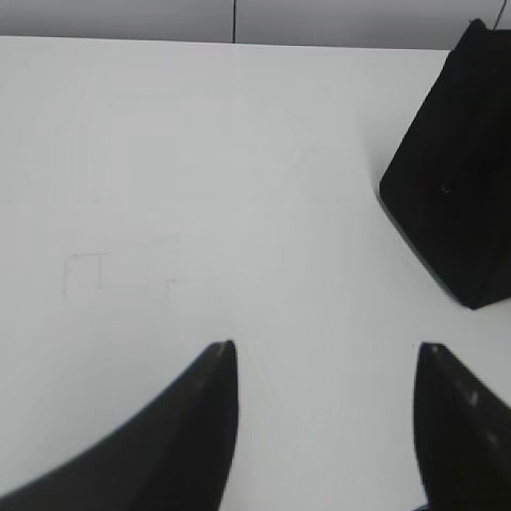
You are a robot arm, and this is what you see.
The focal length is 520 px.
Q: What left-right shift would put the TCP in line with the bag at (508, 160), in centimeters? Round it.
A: I'd say 13 cm right.
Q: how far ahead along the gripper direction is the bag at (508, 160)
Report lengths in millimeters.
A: Still 258 mm.
